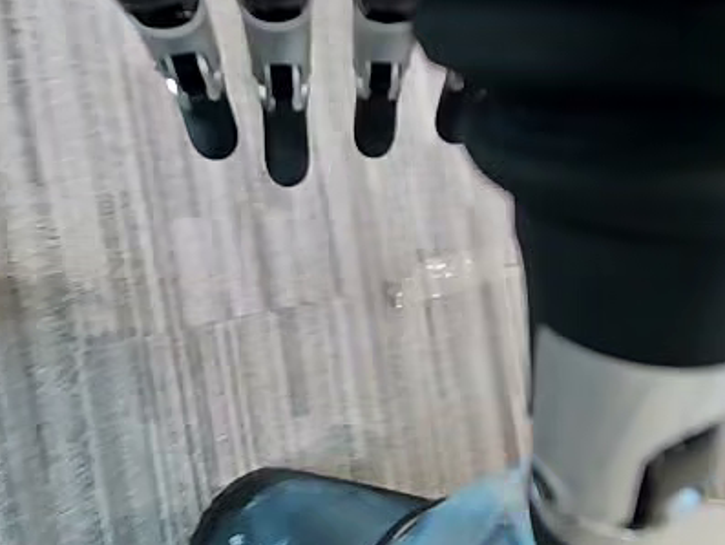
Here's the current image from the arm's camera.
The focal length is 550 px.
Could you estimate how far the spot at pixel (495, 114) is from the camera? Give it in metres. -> 0.06 m.
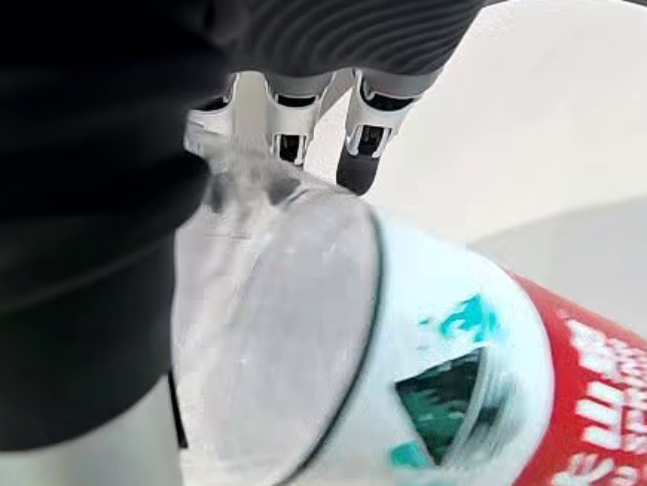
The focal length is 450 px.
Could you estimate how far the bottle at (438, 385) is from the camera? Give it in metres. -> 0.09 m.
